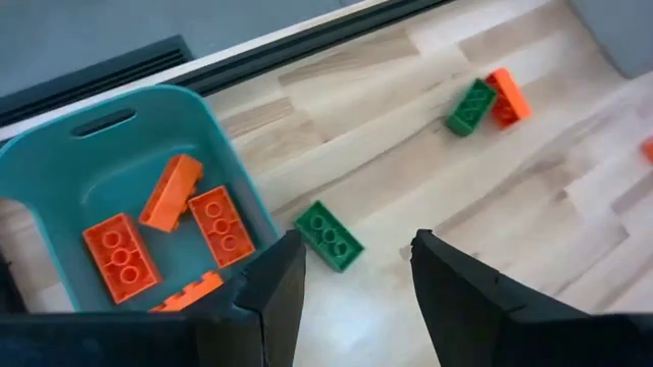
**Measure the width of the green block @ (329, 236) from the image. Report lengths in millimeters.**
35 mm

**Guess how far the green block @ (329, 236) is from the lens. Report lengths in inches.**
11.9 in

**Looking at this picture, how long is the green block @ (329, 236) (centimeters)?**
6.3 cm

